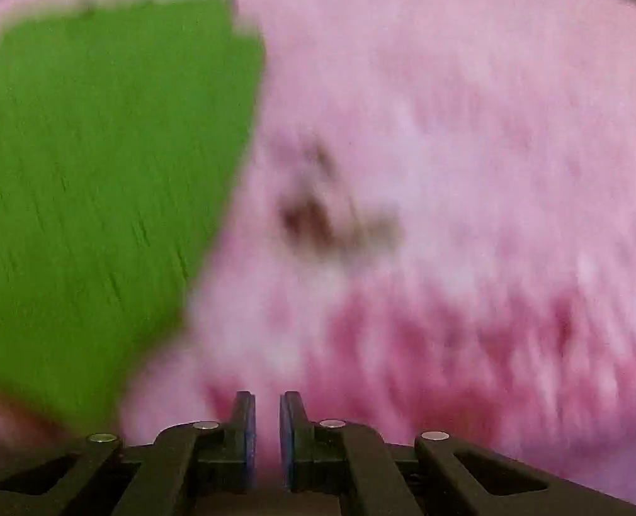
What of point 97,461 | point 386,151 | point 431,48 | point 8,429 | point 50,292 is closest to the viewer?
point 97,461

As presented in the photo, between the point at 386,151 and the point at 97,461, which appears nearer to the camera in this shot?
the point at 97,461

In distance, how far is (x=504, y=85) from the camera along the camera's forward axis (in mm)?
363

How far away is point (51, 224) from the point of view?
8.96 inches

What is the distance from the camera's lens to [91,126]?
0.291 m

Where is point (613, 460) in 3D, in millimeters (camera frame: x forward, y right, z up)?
(171, 141, -89)

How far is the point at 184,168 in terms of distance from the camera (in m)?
0.261

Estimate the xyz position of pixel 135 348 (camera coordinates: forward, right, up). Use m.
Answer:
(0.187, -0.078, -0.039)

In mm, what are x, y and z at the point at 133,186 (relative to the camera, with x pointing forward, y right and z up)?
(249, -103, 42)

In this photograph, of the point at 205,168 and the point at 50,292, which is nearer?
the point at 50,292

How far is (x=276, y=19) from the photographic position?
43.8cm

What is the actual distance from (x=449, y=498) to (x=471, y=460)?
0.014m

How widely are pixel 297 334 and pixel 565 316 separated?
0.431 feet

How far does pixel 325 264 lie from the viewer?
219 mm

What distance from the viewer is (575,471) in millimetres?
169

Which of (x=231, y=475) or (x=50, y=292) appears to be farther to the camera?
(x=50, y=292)

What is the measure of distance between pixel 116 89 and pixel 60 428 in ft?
0.869

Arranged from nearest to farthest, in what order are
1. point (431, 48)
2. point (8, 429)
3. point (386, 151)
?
point (8, 429), point (386, 151), point (431, 48)

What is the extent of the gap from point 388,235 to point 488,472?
0.165 m

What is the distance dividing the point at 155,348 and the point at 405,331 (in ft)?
0.351

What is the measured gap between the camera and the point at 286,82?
1.122 ft

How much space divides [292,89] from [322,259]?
17.1 cm

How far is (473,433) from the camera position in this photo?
0.569 feet
